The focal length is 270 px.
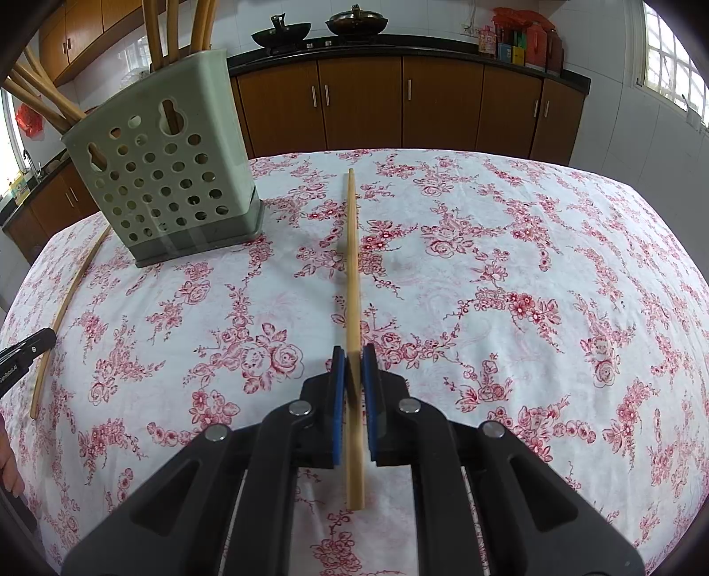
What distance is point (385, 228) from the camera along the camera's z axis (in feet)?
0.641

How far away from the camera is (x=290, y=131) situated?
1.135m

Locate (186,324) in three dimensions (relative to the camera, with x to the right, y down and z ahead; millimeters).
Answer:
(-105, 22, 148)

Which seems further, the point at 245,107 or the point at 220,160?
the point at 245,107

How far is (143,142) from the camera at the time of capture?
114 millimetres

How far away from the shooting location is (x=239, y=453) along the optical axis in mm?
64

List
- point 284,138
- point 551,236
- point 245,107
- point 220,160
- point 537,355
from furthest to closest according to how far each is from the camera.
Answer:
point 284,138, point 245,107, point 551,236, point 220,160, point 537,355

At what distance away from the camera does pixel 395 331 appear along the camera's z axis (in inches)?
5.51

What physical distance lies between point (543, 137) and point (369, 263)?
5.516 feet

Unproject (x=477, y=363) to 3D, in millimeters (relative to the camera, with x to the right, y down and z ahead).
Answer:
(63, 37, 124)

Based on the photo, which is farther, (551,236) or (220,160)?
(551,236)

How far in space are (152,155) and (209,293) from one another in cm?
10.3

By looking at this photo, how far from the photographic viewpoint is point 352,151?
0.292m

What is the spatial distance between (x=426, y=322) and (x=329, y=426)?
86 mm

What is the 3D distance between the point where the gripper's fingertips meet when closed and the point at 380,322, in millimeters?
27

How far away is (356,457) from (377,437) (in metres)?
0.039

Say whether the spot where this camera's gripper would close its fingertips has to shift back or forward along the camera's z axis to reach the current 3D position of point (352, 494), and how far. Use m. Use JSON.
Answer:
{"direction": "back", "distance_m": 0.041}

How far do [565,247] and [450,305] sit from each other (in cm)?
13.5

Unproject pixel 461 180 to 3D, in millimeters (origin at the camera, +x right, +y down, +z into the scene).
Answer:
(108, -109, 243)

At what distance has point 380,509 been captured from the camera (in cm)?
8.4

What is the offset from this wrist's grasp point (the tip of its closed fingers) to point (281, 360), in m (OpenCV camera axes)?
(-0.038, 0.000, 0.003)

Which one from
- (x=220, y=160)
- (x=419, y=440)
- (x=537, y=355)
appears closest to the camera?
(x=419, y=440)

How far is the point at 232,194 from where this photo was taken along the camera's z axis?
166mm

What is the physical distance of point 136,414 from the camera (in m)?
0.108

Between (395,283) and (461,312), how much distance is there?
0.139ft

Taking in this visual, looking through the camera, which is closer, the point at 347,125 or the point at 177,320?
the point at 177,320

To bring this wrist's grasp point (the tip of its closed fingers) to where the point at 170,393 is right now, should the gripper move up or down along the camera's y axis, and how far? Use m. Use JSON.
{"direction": "down", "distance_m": 0.021}
